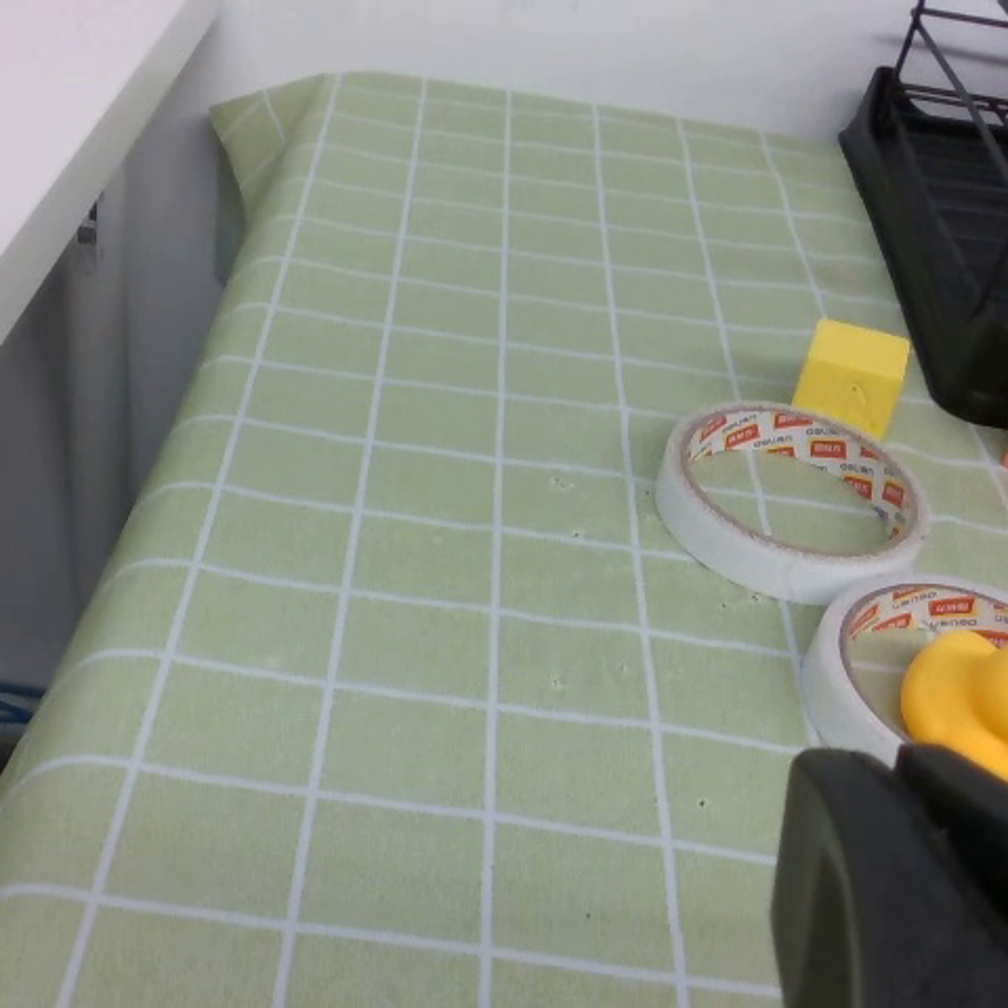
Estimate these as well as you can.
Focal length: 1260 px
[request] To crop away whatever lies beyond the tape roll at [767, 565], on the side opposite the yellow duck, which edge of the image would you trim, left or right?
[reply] left
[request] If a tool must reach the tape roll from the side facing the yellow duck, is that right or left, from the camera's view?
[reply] right
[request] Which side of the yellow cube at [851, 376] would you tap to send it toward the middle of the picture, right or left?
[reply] right
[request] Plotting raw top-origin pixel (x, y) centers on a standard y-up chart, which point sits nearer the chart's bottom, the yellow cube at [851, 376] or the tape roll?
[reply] the yellow cube
